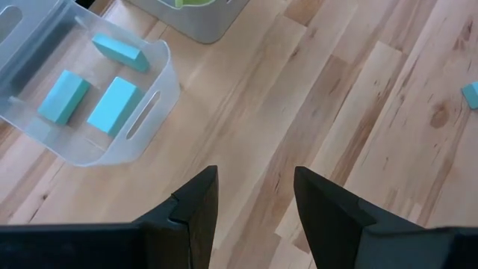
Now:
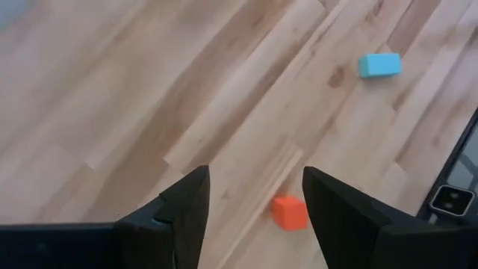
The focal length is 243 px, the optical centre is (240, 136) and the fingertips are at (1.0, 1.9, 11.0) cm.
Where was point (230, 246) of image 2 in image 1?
out of view
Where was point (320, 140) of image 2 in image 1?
[440, 188]
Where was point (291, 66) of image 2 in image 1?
[381, 118]
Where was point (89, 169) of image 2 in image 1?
[214, 249]
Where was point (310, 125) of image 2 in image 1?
[421, 173]
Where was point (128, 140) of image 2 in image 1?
[241, 219]
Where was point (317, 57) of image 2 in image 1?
[407, 101]
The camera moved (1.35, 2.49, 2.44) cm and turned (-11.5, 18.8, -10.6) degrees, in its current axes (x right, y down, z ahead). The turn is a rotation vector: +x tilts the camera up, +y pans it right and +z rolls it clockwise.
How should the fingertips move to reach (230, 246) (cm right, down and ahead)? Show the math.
Match in image 1: out of view, so can't triangulate
Estimated depth: about 28.3 cm
Right of the camera = (x - centre x) * depth / focal length = (230 - 240) * 28.3 / 243 = -1.2 cm
Down from the camera = (y - centre y) * depth / focal length = (246 - 136) * 28.3 / 243 = 12.8 cm
From the fingertips = (right, down, depth) - fingertips = (-1.2, 12.8, 28.3) - (1.0, 1.9, 11.0) = (-2.2, 10.9, 17.3) cm
If I closed now, would that point be between the fingertips? no
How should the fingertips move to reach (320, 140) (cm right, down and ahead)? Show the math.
Match in image 1: (440, 188)
Lens distortion: small, but the parallax is too slight for a reliable depth
Estimated depth: about 31.8 cm
Right of the camera = (x - centre x) * depth / focal length = (320 - 240) * 31.8 / 243 = 10.5 cm
Down from the camera = (y - centre y) * depth / focal length = (140 - 136) * 31.8 / 243 = 0.5 cm
From the fingertips = (right, down, depth) - fingertips = (10.5, 0.5, 31.8) - (1.0, 1.9, 11.0) = (9.5, -1.4, 20.8) cm
If I closed now, would that point be between the fingertips? no
